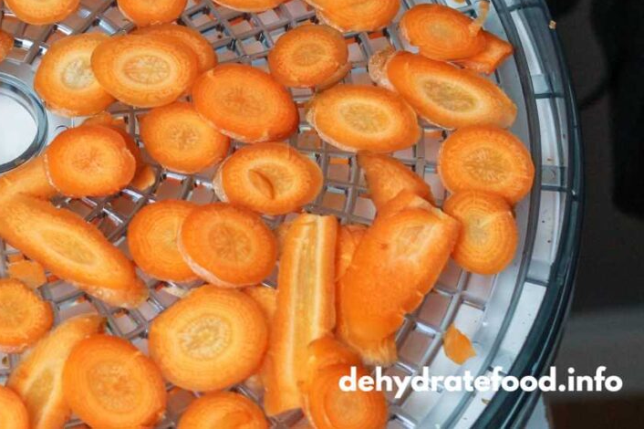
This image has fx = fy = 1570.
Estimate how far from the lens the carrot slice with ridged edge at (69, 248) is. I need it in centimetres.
~41.7 cm.
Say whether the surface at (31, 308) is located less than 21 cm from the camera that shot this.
No.
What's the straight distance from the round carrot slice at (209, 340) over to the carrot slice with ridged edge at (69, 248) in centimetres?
~4.4 cm.
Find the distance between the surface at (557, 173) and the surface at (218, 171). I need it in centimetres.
~9.5 cm.
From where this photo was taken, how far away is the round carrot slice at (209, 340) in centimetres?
~40.8 cm.
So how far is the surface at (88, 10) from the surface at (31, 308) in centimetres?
~9.6 cm.
